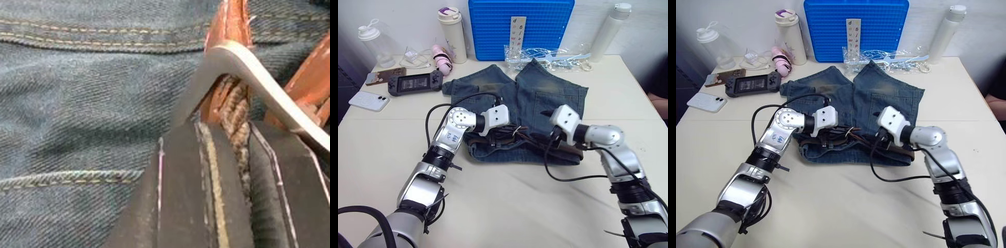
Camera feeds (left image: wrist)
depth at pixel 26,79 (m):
0.13
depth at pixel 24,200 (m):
0.11
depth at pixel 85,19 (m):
0.14
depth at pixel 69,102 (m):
0.12
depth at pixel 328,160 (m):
0.08
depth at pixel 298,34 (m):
0.13
